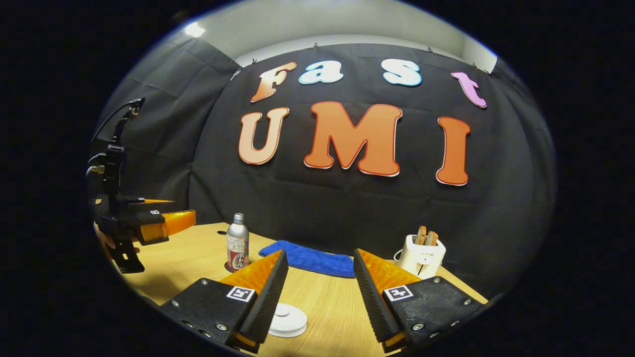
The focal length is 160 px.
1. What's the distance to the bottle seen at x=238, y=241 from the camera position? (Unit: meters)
Looks like 0.325 meters.
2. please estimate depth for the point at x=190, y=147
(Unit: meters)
0.767 meters from the camera.
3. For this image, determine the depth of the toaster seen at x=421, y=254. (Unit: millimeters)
288 millimeters.
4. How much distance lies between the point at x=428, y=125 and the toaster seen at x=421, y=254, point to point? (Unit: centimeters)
48.7 centimeters
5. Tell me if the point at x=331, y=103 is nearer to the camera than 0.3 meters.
No.
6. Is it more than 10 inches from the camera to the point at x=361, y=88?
Yes.
